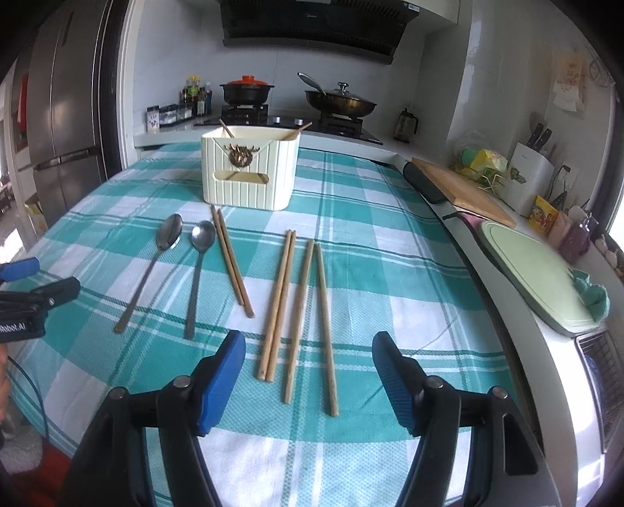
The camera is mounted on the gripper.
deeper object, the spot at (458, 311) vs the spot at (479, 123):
the spot at (479, 123)
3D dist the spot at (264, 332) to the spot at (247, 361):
3.6 cm
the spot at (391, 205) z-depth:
49.6 cm
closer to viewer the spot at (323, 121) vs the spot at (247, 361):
the spot at (247, 361)
